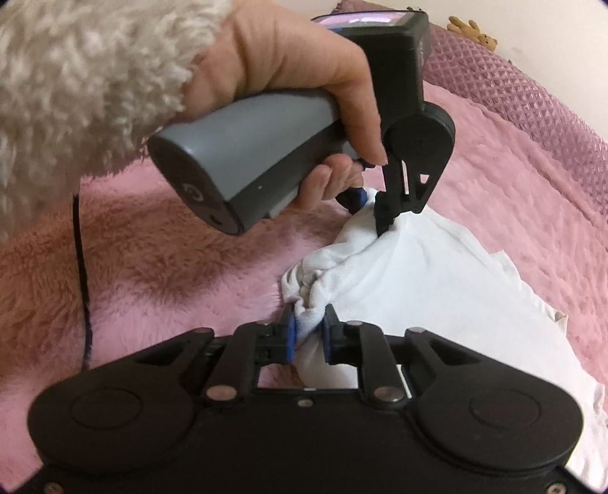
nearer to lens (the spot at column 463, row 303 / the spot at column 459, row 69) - the spot at column 463, row 303
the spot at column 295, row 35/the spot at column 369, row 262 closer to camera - the spot at column 295, row 35
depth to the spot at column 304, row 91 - 10 centimeters
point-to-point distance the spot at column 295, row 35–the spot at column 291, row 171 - 6 centimeters
